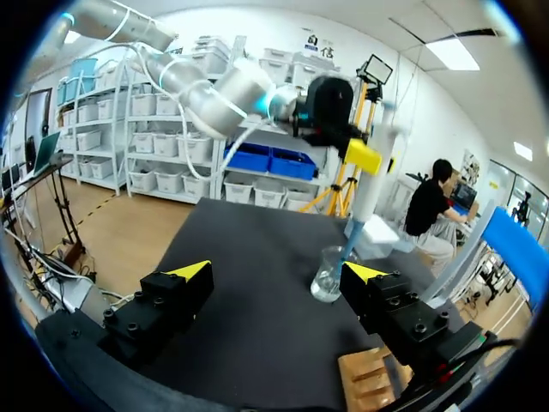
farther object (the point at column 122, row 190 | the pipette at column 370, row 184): the point at column 122, row 190
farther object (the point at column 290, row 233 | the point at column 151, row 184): the point at column 151, row 184
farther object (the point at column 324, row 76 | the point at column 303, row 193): the point at column 303, row 193
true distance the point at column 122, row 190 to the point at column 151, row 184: 654 mm
